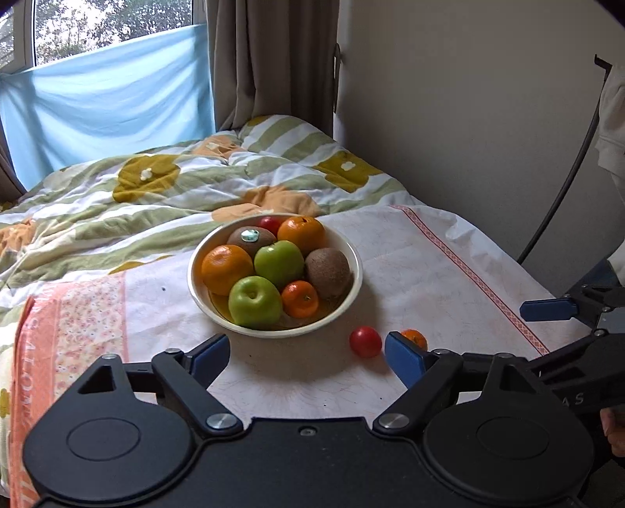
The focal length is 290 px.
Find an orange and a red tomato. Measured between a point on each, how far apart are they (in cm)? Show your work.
Orange: at (226, 263), depth ≈ 30.1 cm
Red tomato: at (365, 341), depth ≈ 27.5 cm
Gap across the image ≈ 16.2 cm
Depth gap = 30.1 − 27.5 = 2.6 cm
Straight-line distance = √(gap across the image² + depth gap²) = √(16.2² + 2.6²) = 16.4 cm
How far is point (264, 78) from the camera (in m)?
1.035
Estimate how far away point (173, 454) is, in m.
0.047
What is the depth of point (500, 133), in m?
0.663
